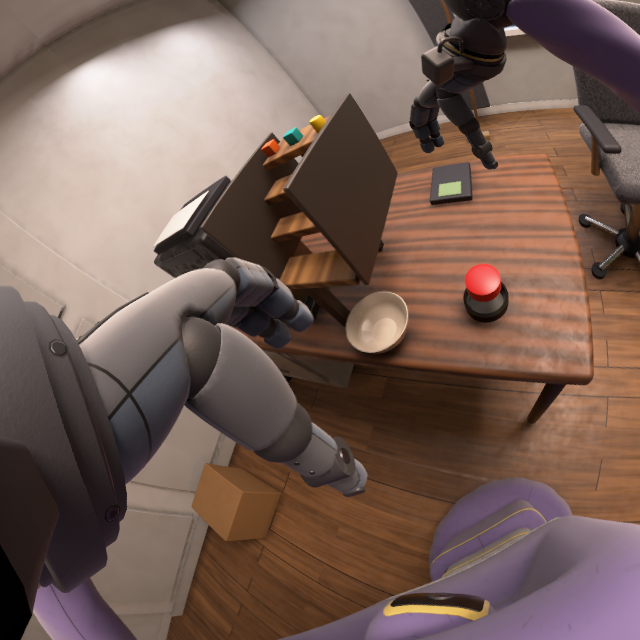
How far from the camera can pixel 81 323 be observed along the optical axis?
1.005 meters

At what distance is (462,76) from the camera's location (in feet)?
0.532

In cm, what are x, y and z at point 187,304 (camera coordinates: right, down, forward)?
(-3.7, -0.4, 7.3)

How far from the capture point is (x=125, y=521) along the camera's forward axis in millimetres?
1060

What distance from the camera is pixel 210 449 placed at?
157.0cm

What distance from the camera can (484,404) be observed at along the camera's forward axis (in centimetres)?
105.3

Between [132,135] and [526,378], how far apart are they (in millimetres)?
2136

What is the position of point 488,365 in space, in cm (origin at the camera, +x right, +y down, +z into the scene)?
(32.4, 8.7, 47.3)

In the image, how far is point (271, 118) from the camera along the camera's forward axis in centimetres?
206.9

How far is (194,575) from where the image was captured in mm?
1353

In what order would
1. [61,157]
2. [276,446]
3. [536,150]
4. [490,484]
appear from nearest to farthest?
[276,446] → [490,484] → [61,157] → [536,150]

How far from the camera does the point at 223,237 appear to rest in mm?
511

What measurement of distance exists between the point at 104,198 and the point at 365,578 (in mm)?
2371

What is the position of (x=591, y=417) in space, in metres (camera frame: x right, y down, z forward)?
(1.107, 0.398, 0.724)

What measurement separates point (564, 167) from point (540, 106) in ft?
3.396

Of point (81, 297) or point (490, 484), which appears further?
point (81, 297)

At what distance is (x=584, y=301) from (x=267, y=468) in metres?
1.697

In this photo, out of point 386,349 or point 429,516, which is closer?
point 386,349

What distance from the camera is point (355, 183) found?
44.9 centimetres

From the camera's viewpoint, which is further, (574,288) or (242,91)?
(242,91)

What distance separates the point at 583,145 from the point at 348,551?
3.037 meters

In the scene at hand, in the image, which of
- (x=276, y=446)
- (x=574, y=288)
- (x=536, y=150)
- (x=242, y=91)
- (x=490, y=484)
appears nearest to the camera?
(x=276, y=446)

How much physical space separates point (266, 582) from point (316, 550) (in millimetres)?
448
